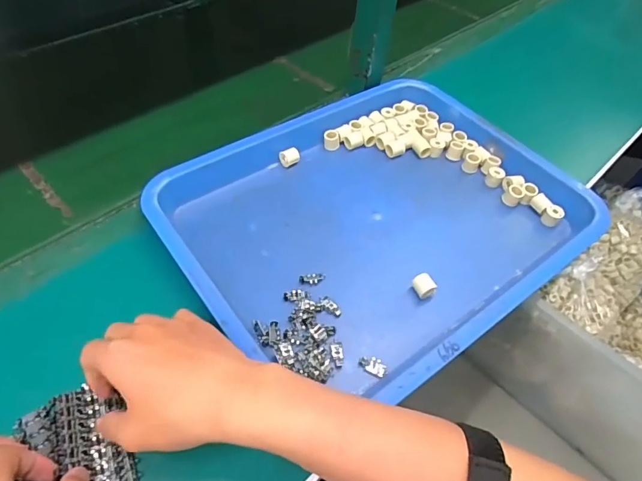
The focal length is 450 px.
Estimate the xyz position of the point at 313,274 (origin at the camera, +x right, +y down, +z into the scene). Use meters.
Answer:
(-0.008, 0.035, 0.453)

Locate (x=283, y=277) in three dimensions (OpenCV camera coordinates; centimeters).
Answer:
(-3.8, 3.8, 45.3)

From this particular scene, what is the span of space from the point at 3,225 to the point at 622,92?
116.0 centimetres

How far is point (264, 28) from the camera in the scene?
0.898 m

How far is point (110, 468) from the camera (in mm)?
333

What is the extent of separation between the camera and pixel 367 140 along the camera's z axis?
591 millimetres

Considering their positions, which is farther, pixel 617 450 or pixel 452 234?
pixel 617 450

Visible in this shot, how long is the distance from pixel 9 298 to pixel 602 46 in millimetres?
1130

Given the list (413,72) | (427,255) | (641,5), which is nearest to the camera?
(427,255)

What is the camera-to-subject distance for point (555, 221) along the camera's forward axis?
52.7 centimetres

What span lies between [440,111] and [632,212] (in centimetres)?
72.7

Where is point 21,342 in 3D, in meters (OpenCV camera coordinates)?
(-0.286, 0.097, 0.425)

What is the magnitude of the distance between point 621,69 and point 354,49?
67.4cm

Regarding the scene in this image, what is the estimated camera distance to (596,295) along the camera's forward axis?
985 millimetres

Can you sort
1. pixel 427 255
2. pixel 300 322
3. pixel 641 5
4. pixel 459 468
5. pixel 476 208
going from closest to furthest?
pixel 459 468 < pixel 300 322 < pixel 427 255 < pixel 476 208 < pixel 641 5

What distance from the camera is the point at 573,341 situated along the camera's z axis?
2.887 feet

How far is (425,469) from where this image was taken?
0.247 meters

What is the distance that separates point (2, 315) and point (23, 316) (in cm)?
1.8

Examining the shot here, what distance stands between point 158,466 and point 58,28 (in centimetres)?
140.0

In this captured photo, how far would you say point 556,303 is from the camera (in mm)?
957

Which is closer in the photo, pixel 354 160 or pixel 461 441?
pixel 461 441

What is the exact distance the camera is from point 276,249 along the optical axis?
1.571ft
